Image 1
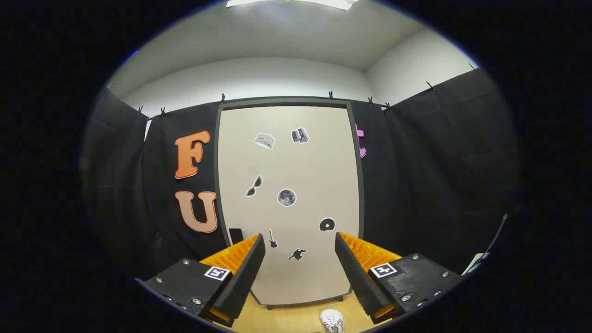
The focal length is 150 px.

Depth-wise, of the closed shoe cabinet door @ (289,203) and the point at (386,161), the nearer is the closed shoe cabinet door @ (289,203).
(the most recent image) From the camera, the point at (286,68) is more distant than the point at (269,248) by 103.8 cm.
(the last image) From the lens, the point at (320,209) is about 36.1 cm away.
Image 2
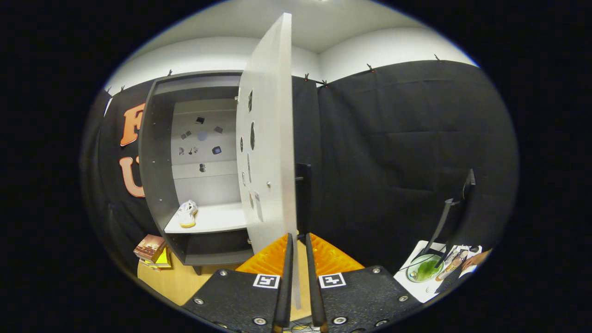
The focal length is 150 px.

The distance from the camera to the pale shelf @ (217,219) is 50.2 cm.
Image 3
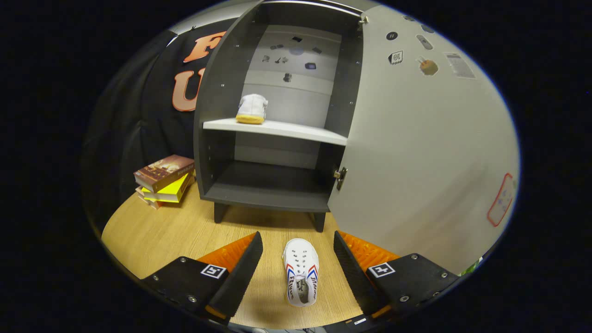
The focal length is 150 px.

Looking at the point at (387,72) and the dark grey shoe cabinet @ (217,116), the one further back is the dark grey shoe cabinet @ (217,116).
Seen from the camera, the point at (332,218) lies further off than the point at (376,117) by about 29.8 cm.
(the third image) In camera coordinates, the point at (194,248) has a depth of 28.3 cm.
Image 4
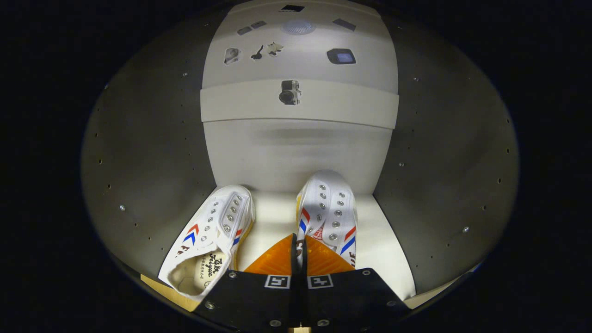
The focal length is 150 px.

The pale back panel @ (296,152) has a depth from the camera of 25.5 cm.
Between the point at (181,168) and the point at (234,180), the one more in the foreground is the point at (181,168).
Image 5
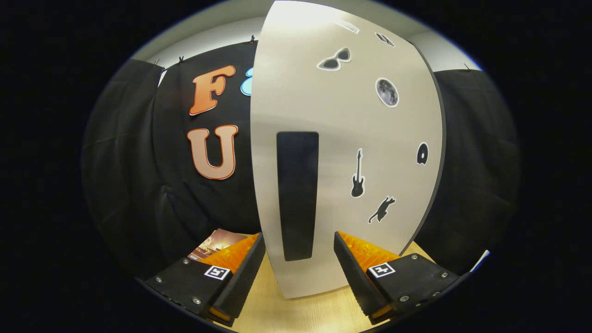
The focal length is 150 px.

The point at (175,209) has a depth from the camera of 68.3 cm.
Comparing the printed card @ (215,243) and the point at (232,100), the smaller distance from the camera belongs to the printed card @ (215,243).
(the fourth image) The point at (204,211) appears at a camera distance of 18.9 cm.
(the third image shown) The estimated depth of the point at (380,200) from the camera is 23.1 cm.
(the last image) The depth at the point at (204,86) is 58.2 cm.
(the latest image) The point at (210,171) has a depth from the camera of 68.1 cm.
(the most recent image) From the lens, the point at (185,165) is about 66.3 cm away.
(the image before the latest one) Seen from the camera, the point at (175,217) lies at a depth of 16.8 cm.
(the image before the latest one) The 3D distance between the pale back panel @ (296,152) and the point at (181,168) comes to 20.0 cm.
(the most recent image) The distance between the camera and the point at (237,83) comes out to 59.8 cm.
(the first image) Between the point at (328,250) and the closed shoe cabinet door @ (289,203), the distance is 18.5 cm.
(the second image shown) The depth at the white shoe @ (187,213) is 40.6 cm.
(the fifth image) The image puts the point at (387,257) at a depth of 8.3 cm.
